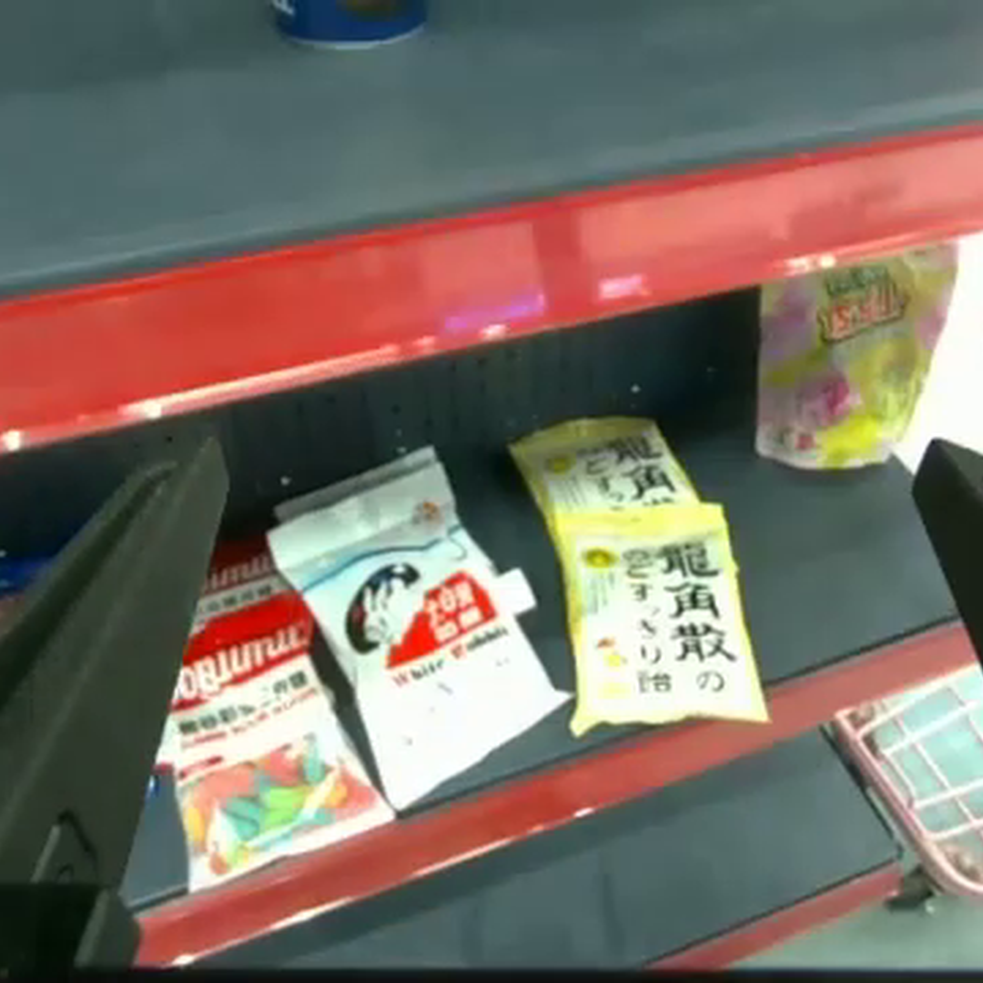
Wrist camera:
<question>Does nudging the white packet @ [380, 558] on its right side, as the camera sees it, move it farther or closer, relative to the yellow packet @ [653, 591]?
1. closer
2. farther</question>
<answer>2</answer>
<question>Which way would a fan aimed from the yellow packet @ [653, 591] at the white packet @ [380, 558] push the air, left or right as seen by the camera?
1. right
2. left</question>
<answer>2</answer>
